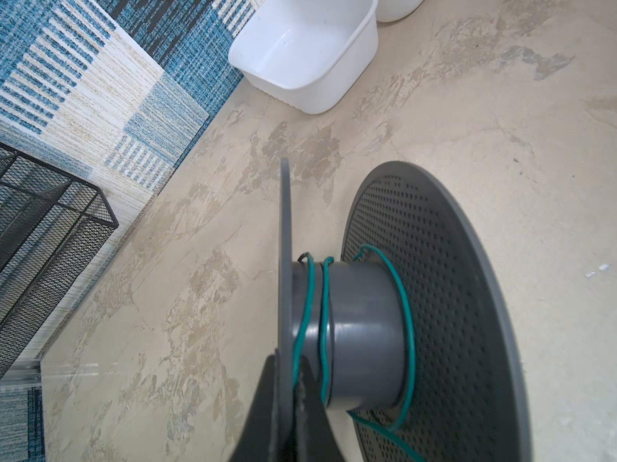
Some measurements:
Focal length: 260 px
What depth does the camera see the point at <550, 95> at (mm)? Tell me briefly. 259 millimeters from the camera.
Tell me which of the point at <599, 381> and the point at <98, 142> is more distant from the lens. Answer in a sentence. The point at <98, 142> is further away.
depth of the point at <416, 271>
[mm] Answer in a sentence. Its depth is about 118 millimeters.
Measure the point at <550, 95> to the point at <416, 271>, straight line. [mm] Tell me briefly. Around 267 millimeters.
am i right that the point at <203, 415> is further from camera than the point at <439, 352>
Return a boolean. true
